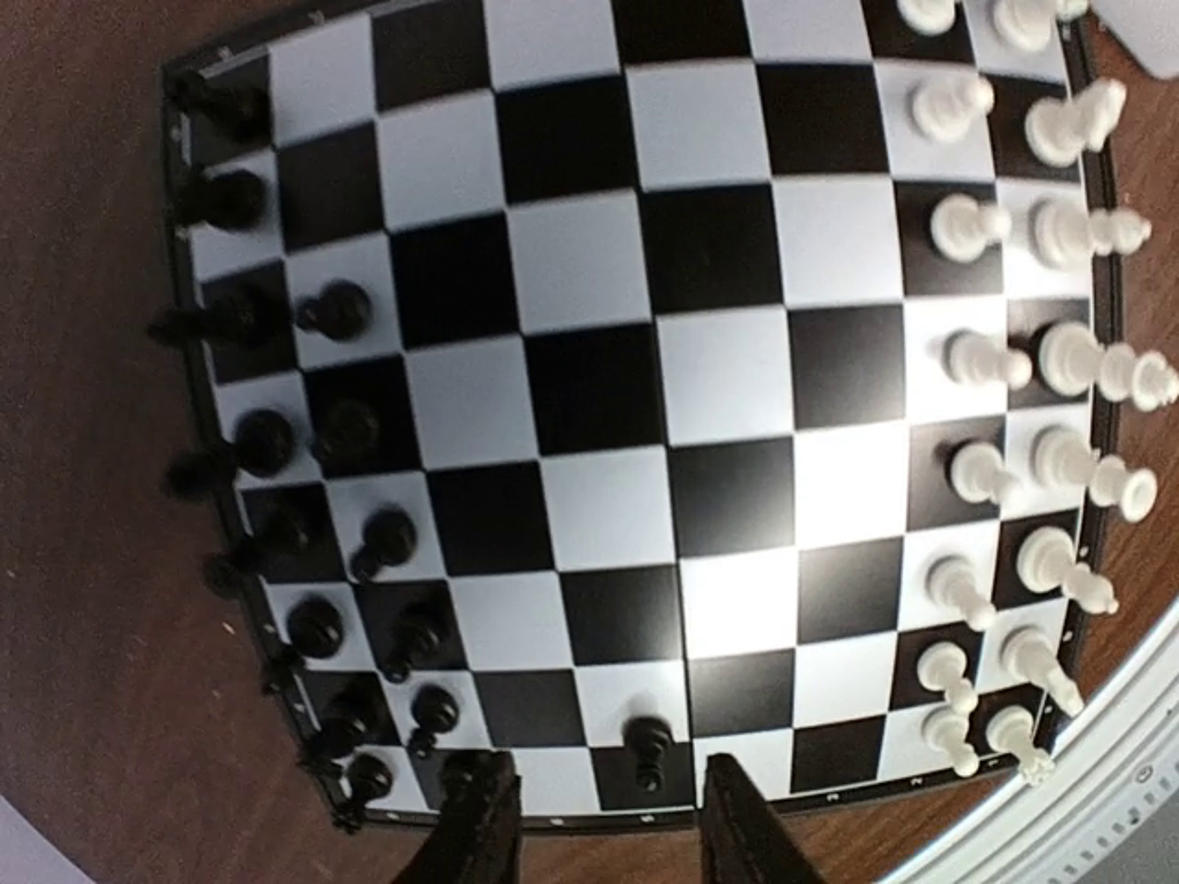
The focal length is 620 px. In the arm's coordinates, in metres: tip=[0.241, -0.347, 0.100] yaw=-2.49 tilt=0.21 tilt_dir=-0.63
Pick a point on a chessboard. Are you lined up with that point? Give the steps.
Chessboard: at (660, 415)
Spot straight below the gripper: (629, 594)
Offset right in the image ≈ 0.007 m
Offset up in the image ≈ 0.050 m
Image right, in the arm's axes = (cos(yaw), sin(yaw)) = (cos(-2.49), sin(-2.49)) = (-0.795, -0.606)
Image up, in the arm's axes = (-sin(yaw), cos(yaw)) = (0.606, -0.795)
Move = offset right × image right + offset up × image up = 0.007 × (-0.795, -0.606) + 0.050 × (0.606, -0.795) = (0.025, -0.044) m
Target = tip + move = (0.241, -0.347) + (0.025, -0.044) = (0.266, -0.391) m
Distance to move = √(0.025² + (-0.044)²) = 0.051 m
Lined up (within 0.02 m)? 0.051 ≥ 0.02, so no
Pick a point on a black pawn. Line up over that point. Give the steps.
Black pawn: at (338, 314)
Spot straight below the gripper: (629, 594)
Offset right in the image ≈ -0.074 m
Offset up in the image ≈ 0.076 m
Image right, in the arm's axes = (cos(yaw), sin(yaw)) = (cos(-2.49), sin(-2.49)) = (-0.795, -0.606)
Image up, in the arm's axes = (-sin(yaw), cos(yaw)) = (0.606, -0.795)
Move = offset right × image right + offset up × image up = -0.074 × (-0.795, -0.606) + 0.076 × (0.606, -0.795) = (0.105, -0.016) m
Target = tip + move = (0.241, -0.347) + (0.105, -0.016) = (0.346, -0.363) m
Distance to move = √(0.105² + (-0.016)²) = 0.106 m
Lined up before moving (within 0.02 m)? 0.106 ≥ 0.02, so no
